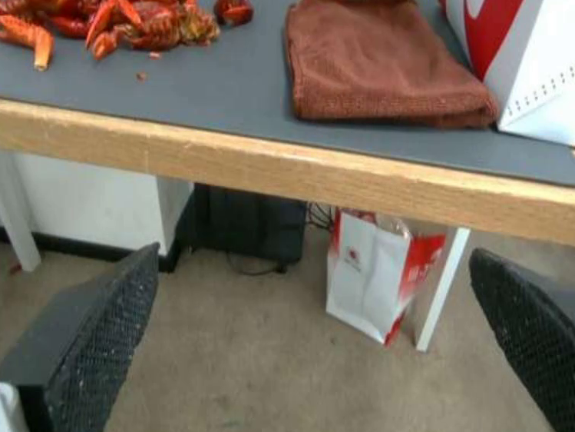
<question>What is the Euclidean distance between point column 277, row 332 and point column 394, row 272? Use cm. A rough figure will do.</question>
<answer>37 cm</answer>
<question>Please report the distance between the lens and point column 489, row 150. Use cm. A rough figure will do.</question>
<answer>25 cm</answer>
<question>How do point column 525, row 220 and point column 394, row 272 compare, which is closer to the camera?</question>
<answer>Point column 525, row 220</answer>
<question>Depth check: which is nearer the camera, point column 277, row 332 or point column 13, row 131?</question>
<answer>Point column 13, row 131</answer>
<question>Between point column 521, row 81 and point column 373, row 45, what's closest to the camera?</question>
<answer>Point column 521, row 81</answer>
